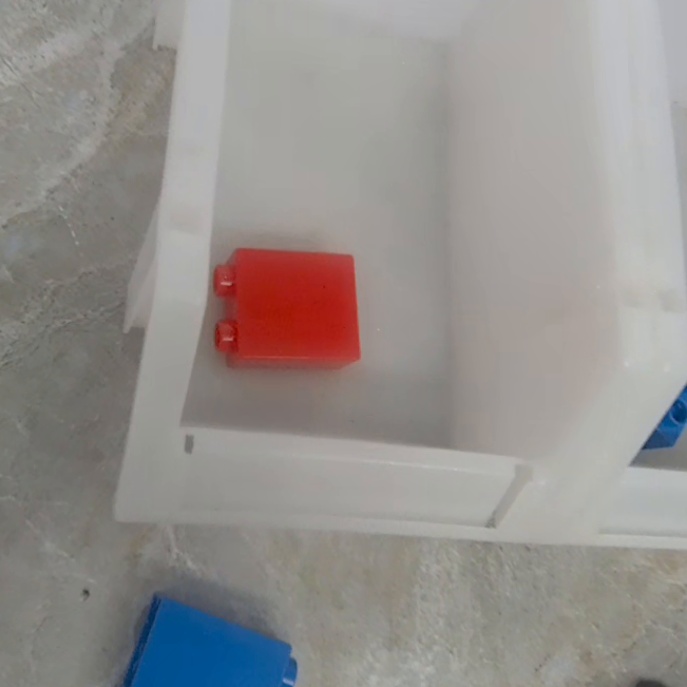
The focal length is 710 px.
Input: width of the red lego near (x=288, y=294), in inches? Number only.
Output: 1.6
Input: What depth does the camera see the blue lego near (x=211, y=678) at, in inches? Number only.
Output: 7.1
Input: So how far is the red lego near (x=288, y=294) from the blue lego near (x=211, y=678), in inches? Number only.
Output: 3.9
